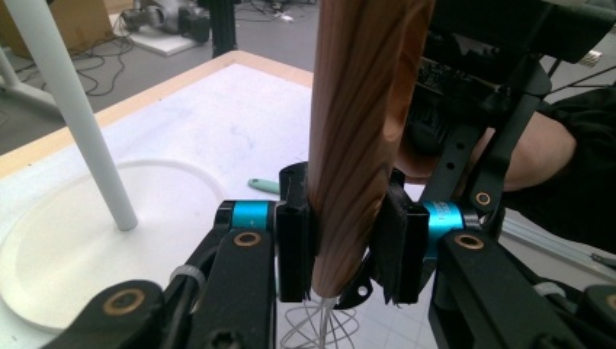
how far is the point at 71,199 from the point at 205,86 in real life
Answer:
I'd say 304 mm.
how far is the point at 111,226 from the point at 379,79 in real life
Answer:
I'd say 340 mm.
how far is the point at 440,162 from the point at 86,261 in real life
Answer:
I'd say 314 mm.
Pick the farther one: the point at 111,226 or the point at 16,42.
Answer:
The point at 16,42, by depth.
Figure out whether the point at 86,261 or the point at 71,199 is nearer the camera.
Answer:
Looks like the point at 86,261.
